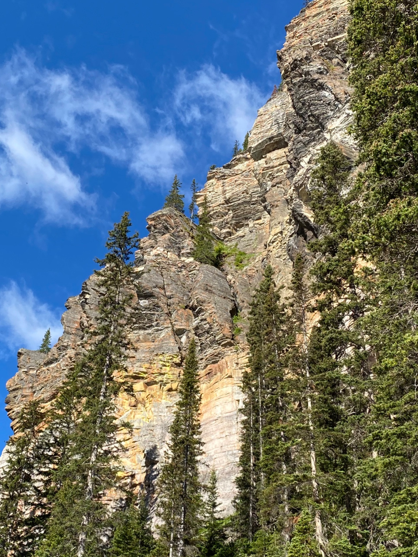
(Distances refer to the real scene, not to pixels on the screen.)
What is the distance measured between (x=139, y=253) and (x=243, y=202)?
16336 millimetres

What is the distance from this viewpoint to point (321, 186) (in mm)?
32719

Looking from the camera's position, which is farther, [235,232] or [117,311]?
[235,232]

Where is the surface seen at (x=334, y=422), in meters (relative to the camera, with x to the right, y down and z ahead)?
(5.71, 6.61, 24.36)

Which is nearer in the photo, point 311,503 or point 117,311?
point 311,503

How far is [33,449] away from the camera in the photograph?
129ft

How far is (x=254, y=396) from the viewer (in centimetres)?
3850

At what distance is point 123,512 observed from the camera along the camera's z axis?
26.8m

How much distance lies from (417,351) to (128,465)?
38116 mm

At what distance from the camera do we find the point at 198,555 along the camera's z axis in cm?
2742

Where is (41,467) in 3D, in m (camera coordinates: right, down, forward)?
(-13.37, 15.12, 40.95)

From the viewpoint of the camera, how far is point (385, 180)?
13266 mm

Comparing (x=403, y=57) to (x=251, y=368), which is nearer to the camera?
(x=403, y=57)

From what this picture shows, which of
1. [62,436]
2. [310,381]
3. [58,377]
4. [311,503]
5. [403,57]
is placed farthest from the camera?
[58,377]

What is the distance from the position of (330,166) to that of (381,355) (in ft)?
58.5

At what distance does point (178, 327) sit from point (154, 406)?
358 inches

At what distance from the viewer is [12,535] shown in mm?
33673

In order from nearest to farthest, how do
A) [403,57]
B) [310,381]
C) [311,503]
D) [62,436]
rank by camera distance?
[403,57] → [311,503] → [310,381] → [62,436]

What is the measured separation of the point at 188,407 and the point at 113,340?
7.75 m

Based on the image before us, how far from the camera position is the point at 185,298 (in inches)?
2244

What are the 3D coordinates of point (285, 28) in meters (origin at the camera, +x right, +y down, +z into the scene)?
(9.30, -30.47, 66.37)

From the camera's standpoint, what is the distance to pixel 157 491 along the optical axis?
40.4 m

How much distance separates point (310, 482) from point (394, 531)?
431 inches
